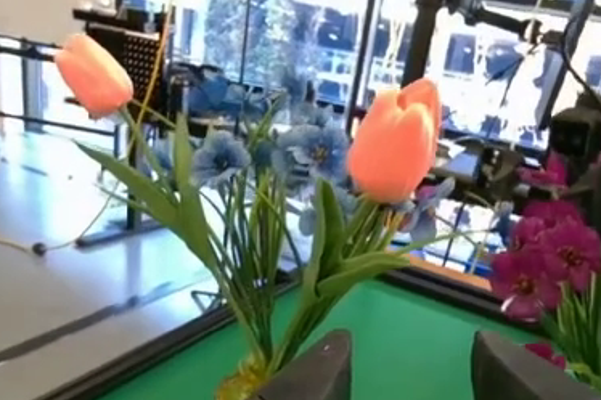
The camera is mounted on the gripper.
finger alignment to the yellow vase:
0.10 meters left, 0.15 meters down
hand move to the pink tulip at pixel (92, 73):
0.17 meters left, 0.06 meters up, 0.22 meters forward
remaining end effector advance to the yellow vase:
0.23 meters
